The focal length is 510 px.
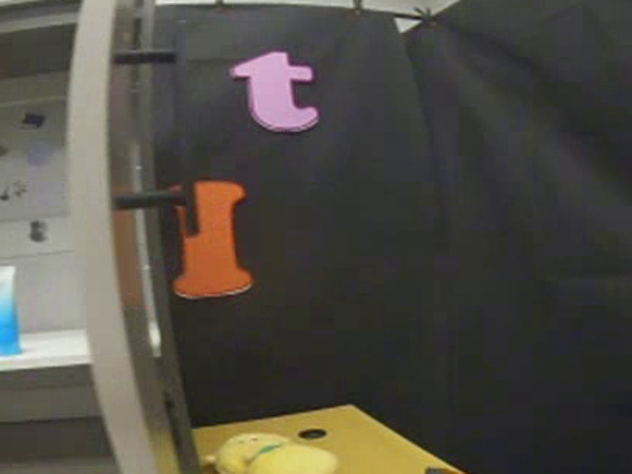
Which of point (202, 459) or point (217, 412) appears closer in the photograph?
point (202, 459)

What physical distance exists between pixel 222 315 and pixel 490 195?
0.807m

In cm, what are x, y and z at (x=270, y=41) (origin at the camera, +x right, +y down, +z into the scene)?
(-12.4, -66.0, 137.5)

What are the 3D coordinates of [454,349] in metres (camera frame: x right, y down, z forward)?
(0.409, 0.366, 1.408)

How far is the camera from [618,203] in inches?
41.65

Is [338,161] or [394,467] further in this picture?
[338,161]

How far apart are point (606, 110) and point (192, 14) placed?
3.742 feet

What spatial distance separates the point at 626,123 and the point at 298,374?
1115 mm

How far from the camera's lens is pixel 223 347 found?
1223 mm

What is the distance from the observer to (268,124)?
132.6 centimetres

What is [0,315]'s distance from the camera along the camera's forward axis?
53.5cm

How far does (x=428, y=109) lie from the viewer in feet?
4.937

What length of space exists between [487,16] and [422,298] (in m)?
1.014

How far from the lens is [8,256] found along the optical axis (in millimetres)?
838

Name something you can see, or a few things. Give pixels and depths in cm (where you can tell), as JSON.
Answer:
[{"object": "yellow plush toy", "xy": [273, 468], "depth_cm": 70.9}, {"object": "cabinet door", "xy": [103, 192]}]

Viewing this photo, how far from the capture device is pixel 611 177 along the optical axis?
1.077m

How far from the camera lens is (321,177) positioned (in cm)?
135.1

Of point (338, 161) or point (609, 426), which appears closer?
point (609, 426)
